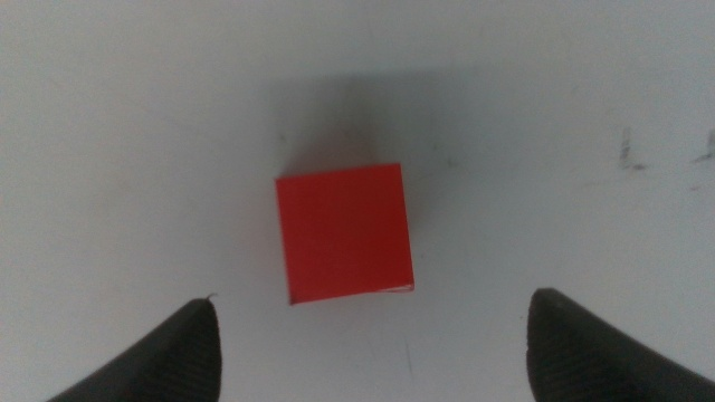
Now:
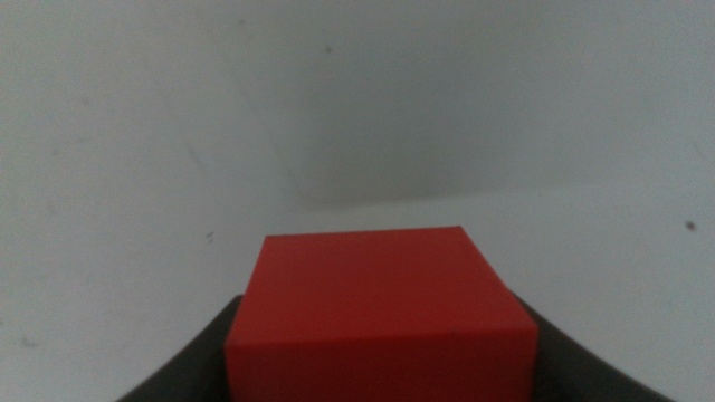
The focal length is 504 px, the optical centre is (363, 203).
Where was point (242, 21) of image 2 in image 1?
out of view
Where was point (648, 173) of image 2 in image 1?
out of view
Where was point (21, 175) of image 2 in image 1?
[460, 34]
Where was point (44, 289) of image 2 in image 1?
[465, 120]
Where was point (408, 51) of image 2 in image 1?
out of view
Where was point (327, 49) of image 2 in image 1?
out of view
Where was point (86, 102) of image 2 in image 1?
out of view
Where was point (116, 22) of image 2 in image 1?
out of view
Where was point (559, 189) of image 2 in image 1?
out of view
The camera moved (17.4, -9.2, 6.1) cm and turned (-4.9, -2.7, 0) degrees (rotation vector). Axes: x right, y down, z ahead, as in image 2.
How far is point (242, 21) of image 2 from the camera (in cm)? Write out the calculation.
Match in image 1: out of view, so can't triangulate
Estimated depth ≈ 16.8 cm
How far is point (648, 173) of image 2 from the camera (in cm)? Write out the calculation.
Match in image 1: out of view, so can't triangulate
Estimated depth ≈ 18.4 cm
